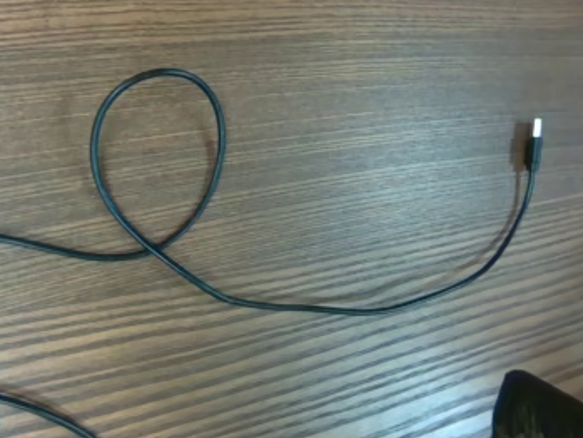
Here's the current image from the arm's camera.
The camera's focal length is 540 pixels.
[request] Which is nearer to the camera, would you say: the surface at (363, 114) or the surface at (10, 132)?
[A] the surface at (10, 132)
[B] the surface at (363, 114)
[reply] [A]
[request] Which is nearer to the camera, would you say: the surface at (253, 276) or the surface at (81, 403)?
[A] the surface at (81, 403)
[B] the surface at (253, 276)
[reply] [A]
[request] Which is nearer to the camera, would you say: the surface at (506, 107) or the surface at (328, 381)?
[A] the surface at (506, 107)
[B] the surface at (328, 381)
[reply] [B]
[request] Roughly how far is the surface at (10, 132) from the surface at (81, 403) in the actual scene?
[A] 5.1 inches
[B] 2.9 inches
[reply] [A]
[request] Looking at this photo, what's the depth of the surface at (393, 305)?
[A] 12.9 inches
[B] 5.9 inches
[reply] [A]
